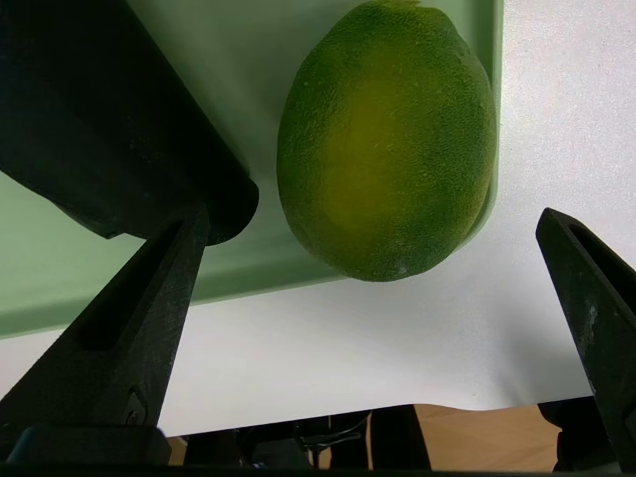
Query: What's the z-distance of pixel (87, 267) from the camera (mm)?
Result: 207 mm
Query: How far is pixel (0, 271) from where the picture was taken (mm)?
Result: 208 mm
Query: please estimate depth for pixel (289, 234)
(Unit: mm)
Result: 195 mm
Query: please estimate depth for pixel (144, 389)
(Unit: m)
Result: 0.080 m
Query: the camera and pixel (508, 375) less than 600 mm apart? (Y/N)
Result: Y
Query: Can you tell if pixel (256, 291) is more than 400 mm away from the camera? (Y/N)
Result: N
